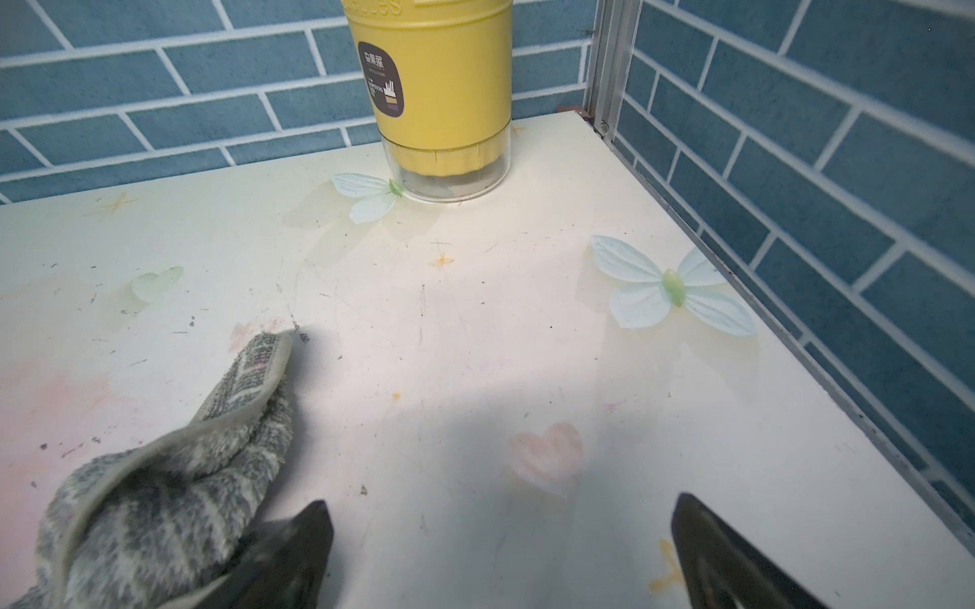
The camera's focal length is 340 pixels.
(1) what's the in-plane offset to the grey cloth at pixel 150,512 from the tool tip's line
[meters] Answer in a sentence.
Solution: Correction is 0.120 meters left and 0.026 meters down.
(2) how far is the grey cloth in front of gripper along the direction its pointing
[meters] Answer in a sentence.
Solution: The grey cloth is 0.015 meters ahead.
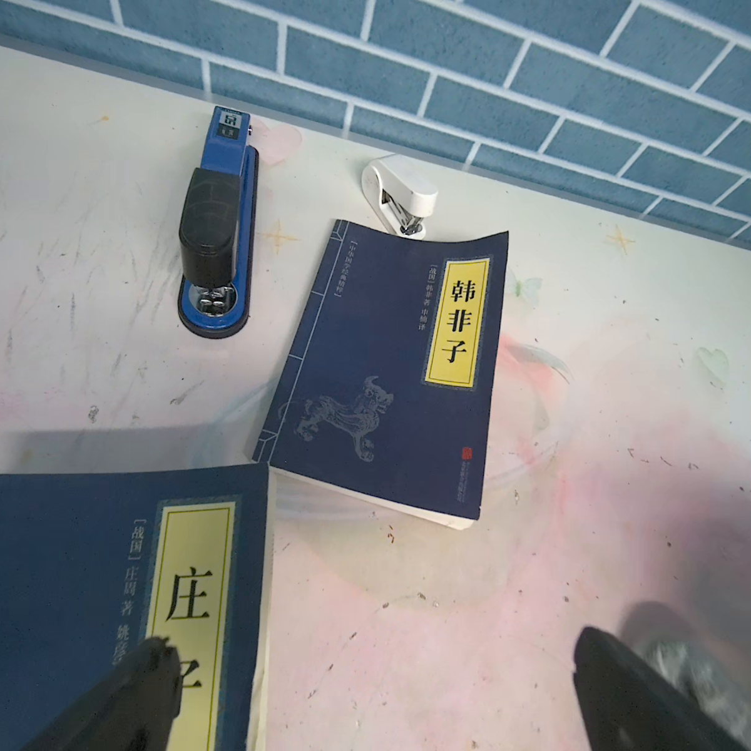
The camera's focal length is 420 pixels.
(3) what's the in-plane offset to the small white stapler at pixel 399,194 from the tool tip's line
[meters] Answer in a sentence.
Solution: Correction is 0.017 meters right and 0.075 meters up.
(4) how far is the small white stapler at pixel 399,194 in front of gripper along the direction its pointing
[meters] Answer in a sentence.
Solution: The small white stapler at pixel 399,194 is 0.271 meters ahead.
